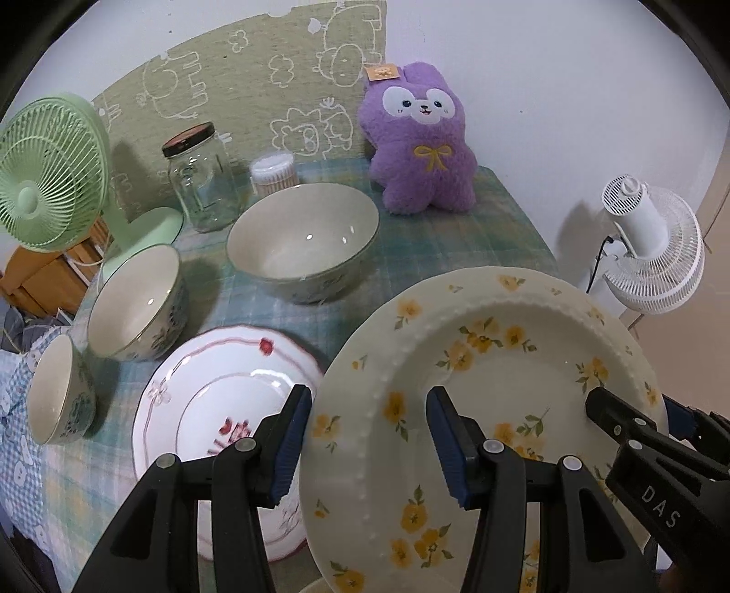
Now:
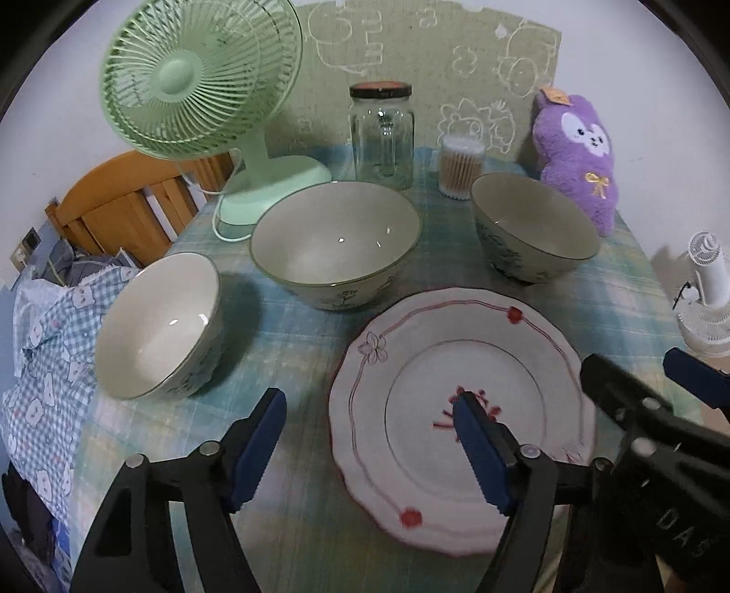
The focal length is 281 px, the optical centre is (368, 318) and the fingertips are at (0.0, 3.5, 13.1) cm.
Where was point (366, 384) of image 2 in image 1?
[155, 422]
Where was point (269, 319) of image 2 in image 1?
[124, 372]
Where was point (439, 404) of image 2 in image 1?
[212, 434]
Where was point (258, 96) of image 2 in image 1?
[83, 193]
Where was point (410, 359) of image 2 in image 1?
[192, 397]
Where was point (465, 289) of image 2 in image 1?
[224, 329]
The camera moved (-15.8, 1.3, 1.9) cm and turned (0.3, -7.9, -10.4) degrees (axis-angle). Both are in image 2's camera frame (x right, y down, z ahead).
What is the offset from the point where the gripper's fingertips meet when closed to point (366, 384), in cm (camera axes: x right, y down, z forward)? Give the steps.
In image 1: (155, 422)
Lens distortion: too large to triangulate
Depth by eye ≈ 17.1 cm
Right of the camera = (x − centre x) × depth ÷ focal length = (366 − 368) × 17.1 ÷ 281 = -0.1 cm
Down from the camera = (y − centre y) × depth ÷ focal length = (384 − 318) × 17.1 ÷ 281 = 4.0 cm
Offset = (right, down, depth) − fingertips = (-0.1, 4.0, 17.1) − (0.0, 3.5, 13.1) = (-0.1, 0.5, 4.0) cm
Between the fingers? no
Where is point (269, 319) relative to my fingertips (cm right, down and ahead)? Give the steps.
In image 1: (124, 372)
Lens distortion: too large to triangulate
Depth by eye ≈ 23.2 cm
Right of the camera ≈ -8.5 cm
Down from the camera ≈ 0.1 cm
Offset = (right, down, depth) − fingertips = (-8.5, 0.1, 23.2) − (0.0, 3.5, 13.1) = (-8.5, -3.4, 10.1) cm
Between the fingers? no
